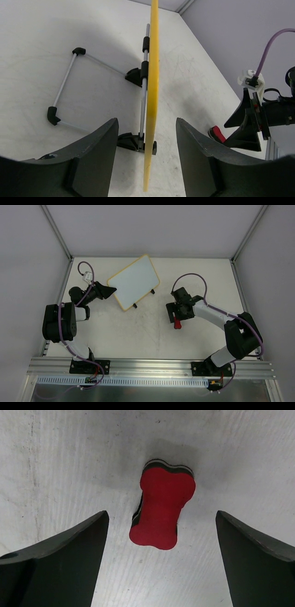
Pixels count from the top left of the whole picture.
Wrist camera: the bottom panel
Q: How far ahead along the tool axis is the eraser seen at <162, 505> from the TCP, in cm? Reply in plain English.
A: In the gripper's forward direction, the gap from the tips to the eraser seen at <162, 505> measures 1.0 centimeters.
